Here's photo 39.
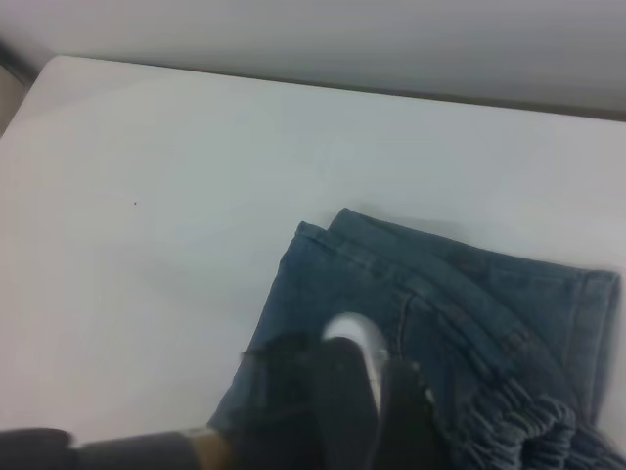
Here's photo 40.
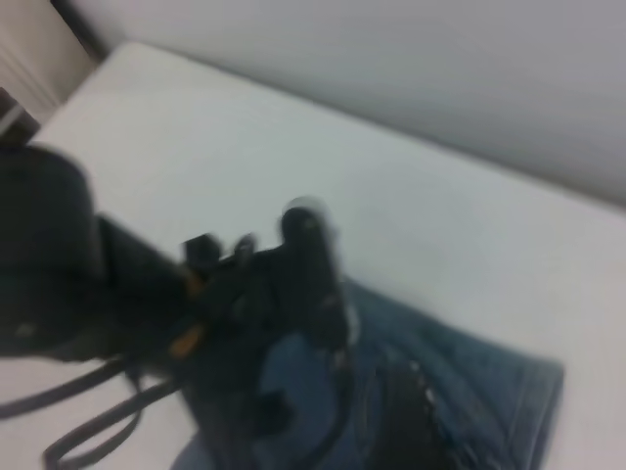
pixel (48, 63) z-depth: 92.9 cm
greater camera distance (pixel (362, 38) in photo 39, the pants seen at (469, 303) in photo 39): Pixel (362, 38) in photo 39
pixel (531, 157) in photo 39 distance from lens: 43.9 cm
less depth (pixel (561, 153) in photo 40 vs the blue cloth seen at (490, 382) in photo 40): The blue cloth seen at (490, 382) in photo 40
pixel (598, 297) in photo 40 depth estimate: 46.1 cm
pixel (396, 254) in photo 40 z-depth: 54.6 cm
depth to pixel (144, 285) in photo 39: 58.7 cm
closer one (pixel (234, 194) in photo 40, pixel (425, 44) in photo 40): Pixel (425, 44) in photo 40
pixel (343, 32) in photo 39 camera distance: 51.8 cm
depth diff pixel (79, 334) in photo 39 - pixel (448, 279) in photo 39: 18.2 cm
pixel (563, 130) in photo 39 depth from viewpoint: 43.5 cm
